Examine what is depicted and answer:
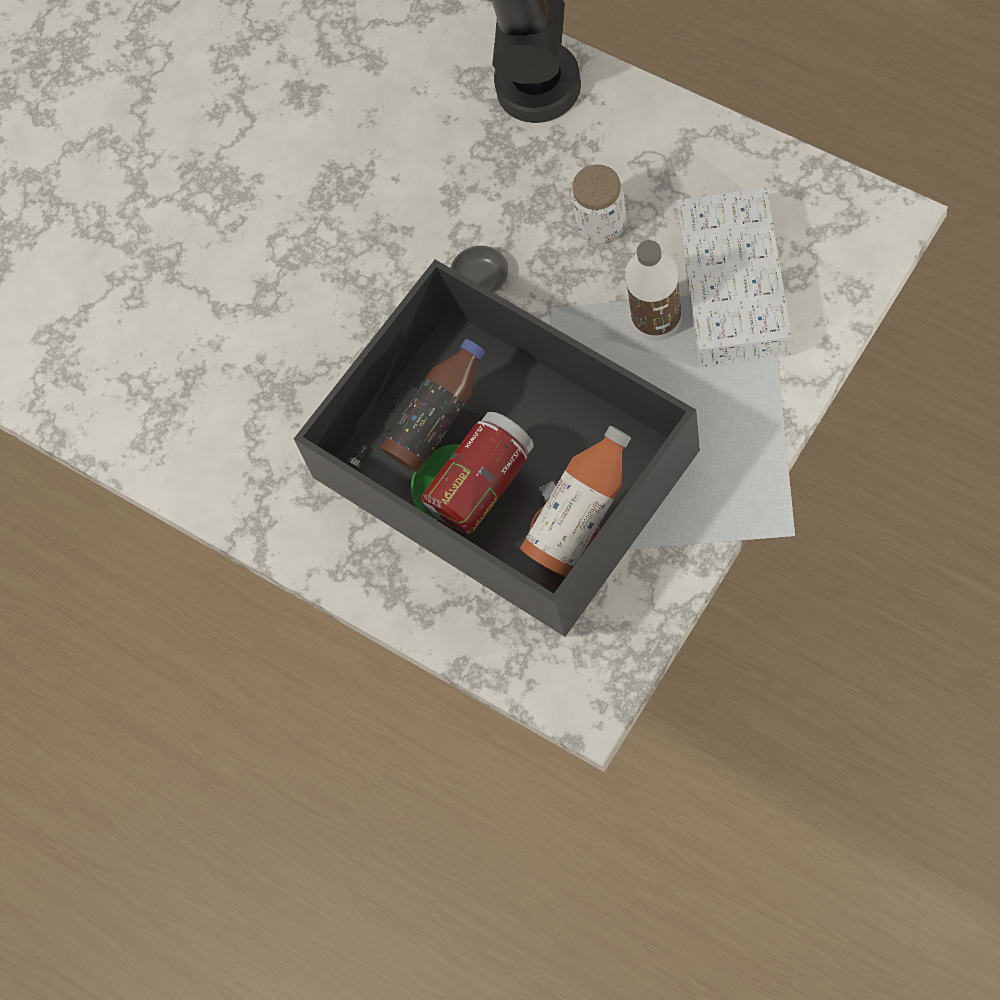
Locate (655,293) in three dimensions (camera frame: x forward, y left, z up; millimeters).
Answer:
(2677, -194, 258)

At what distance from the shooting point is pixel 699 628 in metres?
3.60

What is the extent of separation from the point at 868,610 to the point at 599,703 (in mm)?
1088

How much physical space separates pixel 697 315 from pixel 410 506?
0.46 metres

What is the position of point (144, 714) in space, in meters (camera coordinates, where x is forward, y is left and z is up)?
(3.659, 0.607, -0.366)

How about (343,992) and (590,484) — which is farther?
(343,992)

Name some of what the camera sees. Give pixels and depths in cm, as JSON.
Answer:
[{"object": "box", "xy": [734, 277], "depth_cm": 275.4}]

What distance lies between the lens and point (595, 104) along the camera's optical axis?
2948mm

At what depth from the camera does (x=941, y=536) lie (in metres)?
3.61

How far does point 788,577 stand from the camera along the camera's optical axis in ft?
11.86

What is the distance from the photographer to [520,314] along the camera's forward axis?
2.69m

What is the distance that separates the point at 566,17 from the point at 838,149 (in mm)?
600

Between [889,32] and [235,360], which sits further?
[889,32]

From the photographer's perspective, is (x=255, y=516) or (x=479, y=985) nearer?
(x=255, y=516)

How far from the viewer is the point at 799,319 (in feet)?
9.12

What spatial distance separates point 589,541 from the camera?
8.789ft

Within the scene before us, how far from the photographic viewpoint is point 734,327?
8.943 ft

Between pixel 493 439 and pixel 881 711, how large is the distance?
1153 millimetres
